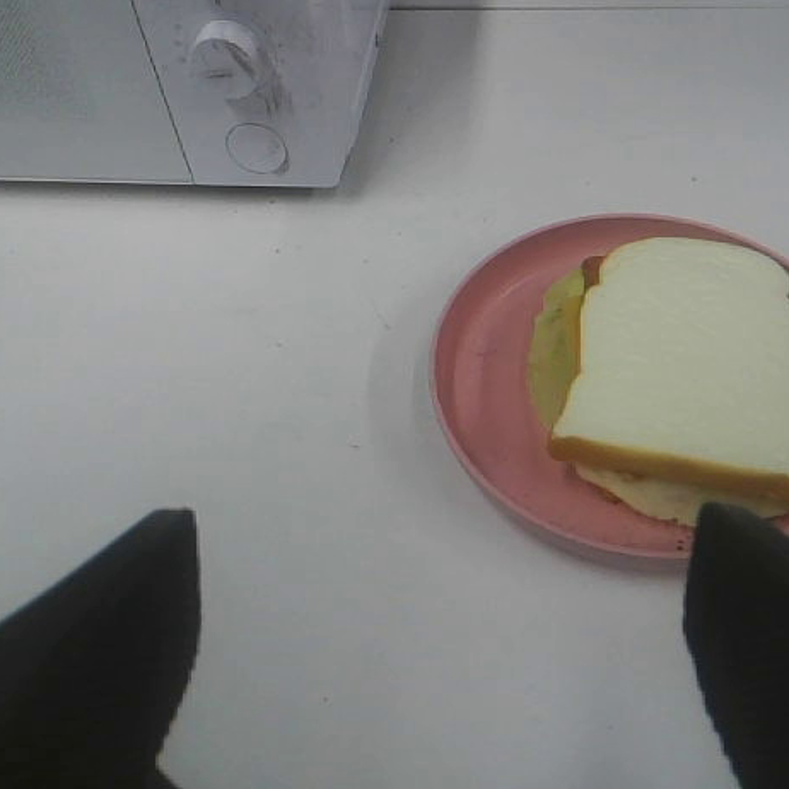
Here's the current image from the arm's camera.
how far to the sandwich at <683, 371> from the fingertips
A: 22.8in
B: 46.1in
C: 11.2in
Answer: C
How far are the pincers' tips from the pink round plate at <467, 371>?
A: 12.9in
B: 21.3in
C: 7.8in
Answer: A
